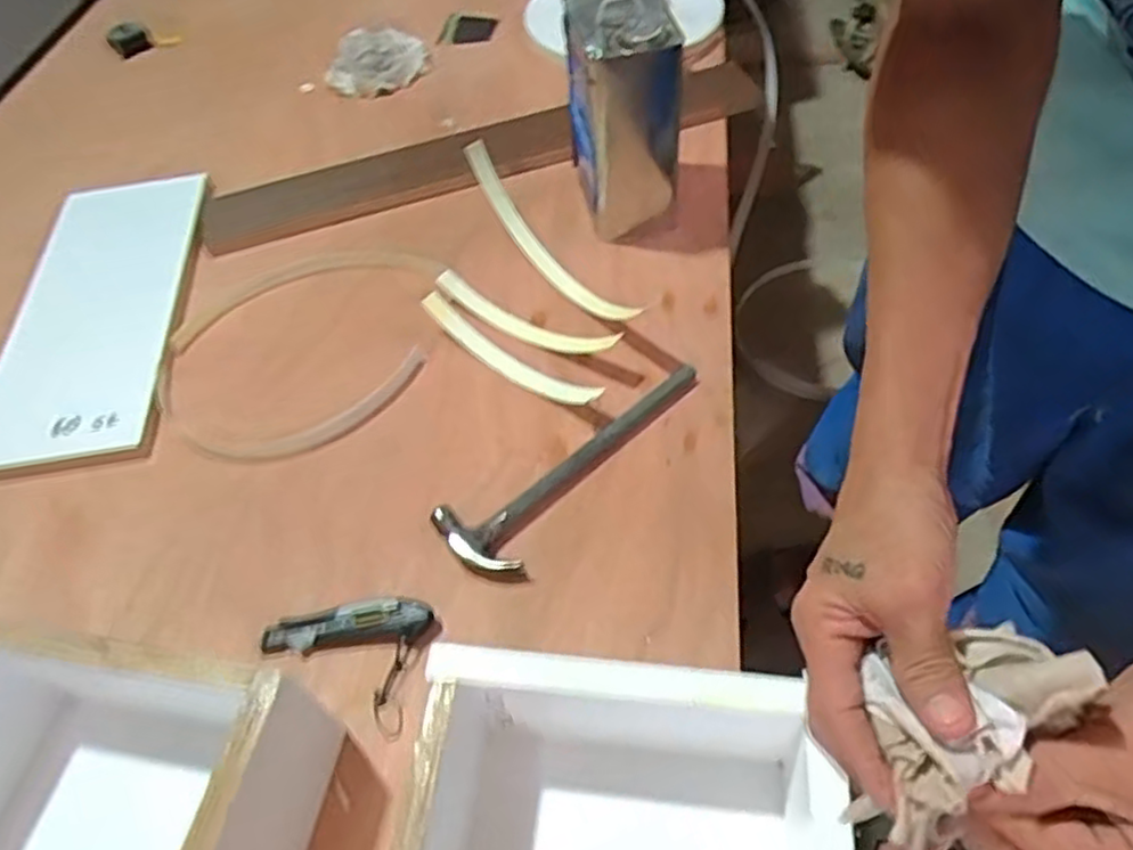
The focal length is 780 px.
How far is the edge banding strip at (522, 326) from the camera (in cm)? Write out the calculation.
Opposite edges: (434, 283), (609, 349)
Physical size parallel to the image plane ≈ 21.1 cm
Size in the image = √((609 - 434)² + (349 - 283)²) = 187 px
Depth = focal length · physical size / size in the image = 780 · 21.1 / 187 = 88.0 cm
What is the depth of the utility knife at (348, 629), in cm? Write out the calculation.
Opposite edges: (261, 637), (435, 618)
Physical size parallel to the image plane ≈ 15.5 cm
Size in the image = √((435 - 261)² + (637 - 618)²) = 175 px
Depth = focal length · physical size / size in the image = 780 · 15.5 / 175 = 69.1 cm
